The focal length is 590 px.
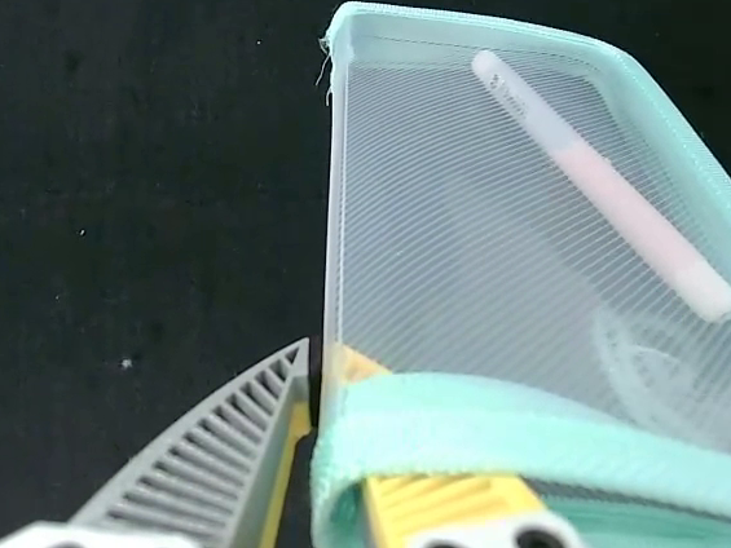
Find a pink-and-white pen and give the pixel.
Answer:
(607, 188)

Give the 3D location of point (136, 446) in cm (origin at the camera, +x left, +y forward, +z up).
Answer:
(9.6, 24.6, -7.2)

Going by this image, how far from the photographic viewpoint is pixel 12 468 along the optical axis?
244mm

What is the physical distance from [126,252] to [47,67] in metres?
0.083

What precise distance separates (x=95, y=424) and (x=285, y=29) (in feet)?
0.602

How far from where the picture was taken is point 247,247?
0.805 ft

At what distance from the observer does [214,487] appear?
0.086 meters

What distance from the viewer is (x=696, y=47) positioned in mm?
252

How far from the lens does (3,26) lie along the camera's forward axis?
0.239 meters

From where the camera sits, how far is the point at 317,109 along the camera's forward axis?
0.803 ft

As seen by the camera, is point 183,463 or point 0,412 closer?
point 183,463

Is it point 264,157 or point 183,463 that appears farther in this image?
point 264,157

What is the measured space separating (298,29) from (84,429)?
190mm

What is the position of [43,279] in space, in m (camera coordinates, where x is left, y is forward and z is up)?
(0.134, 0.243, -0.002)

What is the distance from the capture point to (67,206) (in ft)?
0.794

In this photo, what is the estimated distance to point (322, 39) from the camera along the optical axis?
0.801 feet

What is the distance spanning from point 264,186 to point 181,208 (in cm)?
3.6
